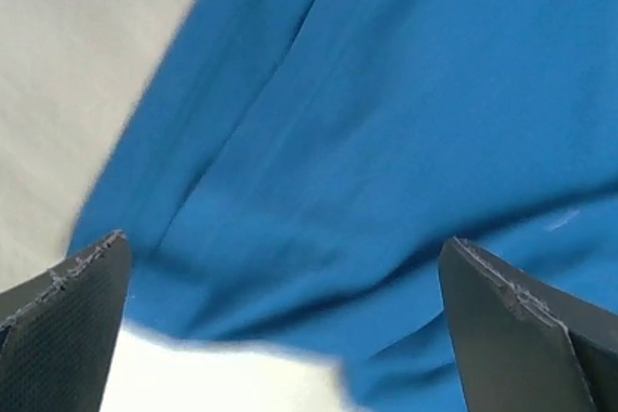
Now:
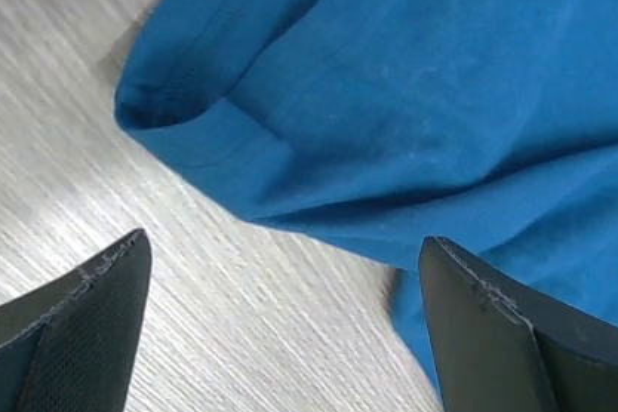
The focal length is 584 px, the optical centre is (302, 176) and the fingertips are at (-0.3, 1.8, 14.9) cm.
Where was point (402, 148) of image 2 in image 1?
[305, 267]
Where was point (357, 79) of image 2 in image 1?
[253, 221]
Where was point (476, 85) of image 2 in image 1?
[360, 203]
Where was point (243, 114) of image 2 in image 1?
[168, 269]
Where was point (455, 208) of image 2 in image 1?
[366, 305]
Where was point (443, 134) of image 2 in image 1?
[340, 248]
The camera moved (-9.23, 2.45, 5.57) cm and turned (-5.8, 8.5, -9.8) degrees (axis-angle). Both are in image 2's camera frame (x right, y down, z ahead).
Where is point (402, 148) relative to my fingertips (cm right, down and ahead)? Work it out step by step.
Same point in image 1: (305, 267)
Lens distortion: small
Without the rotation = (305, 267) rotated by (5.8, -8.5, 9.8) degrees = (208, 200)
Shift in x = 208 - 402 = -194 px
Pixels from centre = 208 - 302 = -94 px
Depth = (focal length × move right - pixels from centre × move ahead) / shift = (584 × (-9.23) - (-94) × 5.57) / (-194) = (-5390.32 - (-523.58)) / (-194) = -4866.74 / (-194) = 25.1 cm
Right of the camera = (x - centre x) × depth / focal length = (402 - 302) × 25.1 / 584 = 4.3 cm
Down from the camera = (y - centre y) × depth / focal length = (148 - 176) × 25.1 / 584 = -1.2 cm
Offset = (right, down, depth) - fingertips = (4.3, -1.2, 25.1) - (-0.3, 1.8, 14.9) = (4.6, -3.0, 10.2) cm
Between the fingers? no
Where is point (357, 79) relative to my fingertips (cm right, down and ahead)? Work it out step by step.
Same point in image 1: (253, 221)
Lens distortion: small
Without the rotation = (253, 221) rotated by (5.8, -8.5, 9.8) degrees = (162, 146)
Shift in x = 162 - 357 = -195 px
Pixels from centre = 162 - 302 = -140 px
Depth = (focal length × move right - pixels from centre × move ahead) / shift = (584 × (-9.23) - (-140) × 5.57) / (-195) = (-5390.32 - (-779.8)) / (-195) = -4610.52 / (-195) = 23.6 cm
Right of the camera = (x - centre x) × depth / focal length = (357 - 302) × 23.6 / 584 = 2.2 cm
Down from the camera = (y - centre y) × depth / focal length = (79 - 176) × 23.6 / 584 = -3.9 cm
Offset = (right, down, depth) - fingertips = (2.2, -3.9, 23.6) - (-0.3, 1.8, 14.9) = (2.5, -5.7, 8.7) cm
Between the fingers? no
